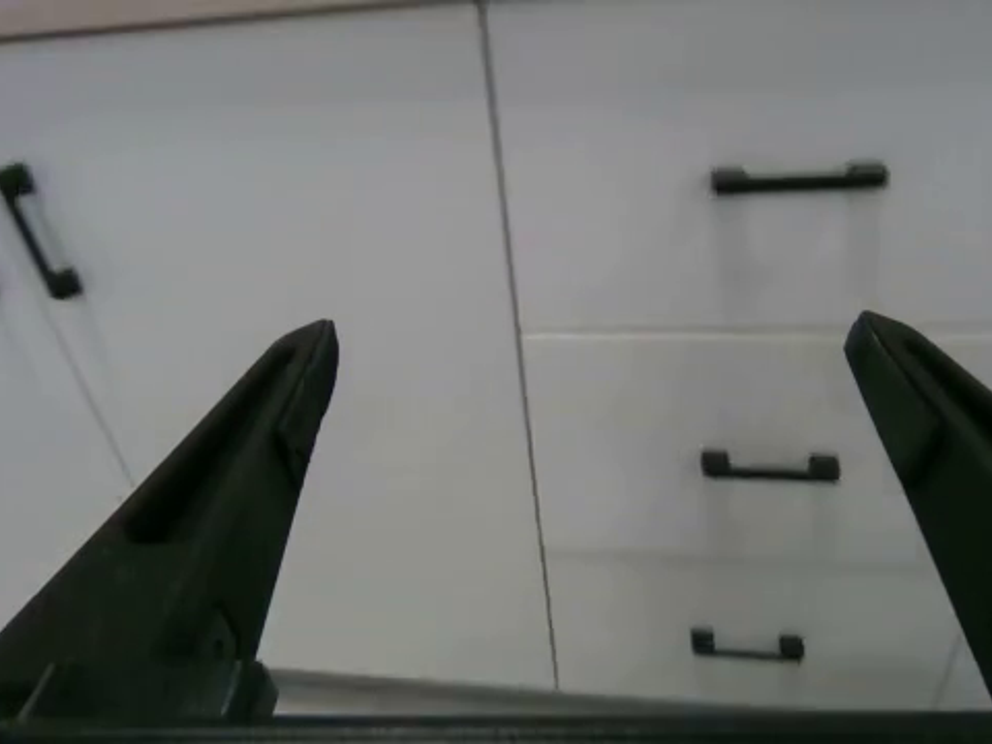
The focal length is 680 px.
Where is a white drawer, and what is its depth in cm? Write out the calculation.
Position in the image: (871, 618)
Edge pixels: (555, 625), (951, 645)
Size in the image = sqrt((951 - 555)**2 + (645 - 625)**2) = 397 px
Actual size ~ 36.2 cm
Distance from the camera = focal length * actual size / size in the image = 680 * 36.2 / 397 = 62.0 cm
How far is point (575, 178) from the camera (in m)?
0.44
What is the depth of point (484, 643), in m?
0.68
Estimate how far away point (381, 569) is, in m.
0.65
